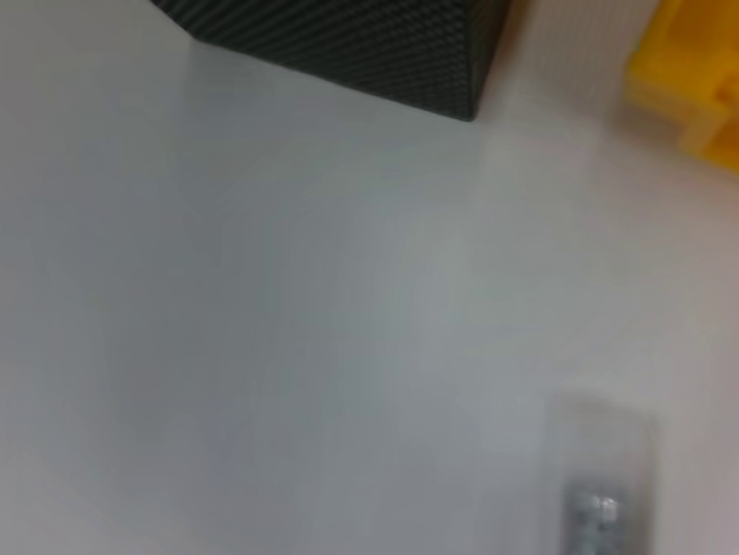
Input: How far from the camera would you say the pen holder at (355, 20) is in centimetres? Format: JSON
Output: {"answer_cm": 13.7}
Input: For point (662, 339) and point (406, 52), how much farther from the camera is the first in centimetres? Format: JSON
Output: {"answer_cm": 3.8}
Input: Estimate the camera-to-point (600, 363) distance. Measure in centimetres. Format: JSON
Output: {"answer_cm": 18.7}
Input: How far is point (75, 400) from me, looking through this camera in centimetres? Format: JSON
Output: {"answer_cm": 20.5}
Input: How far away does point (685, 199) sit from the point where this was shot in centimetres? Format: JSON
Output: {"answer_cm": 18.4}
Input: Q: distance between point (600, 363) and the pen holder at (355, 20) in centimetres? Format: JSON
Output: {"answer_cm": 9.7}
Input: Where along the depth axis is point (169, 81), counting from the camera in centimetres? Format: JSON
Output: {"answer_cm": 20.2}
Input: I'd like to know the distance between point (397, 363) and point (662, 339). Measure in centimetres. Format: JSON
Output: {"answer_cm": 6.1}
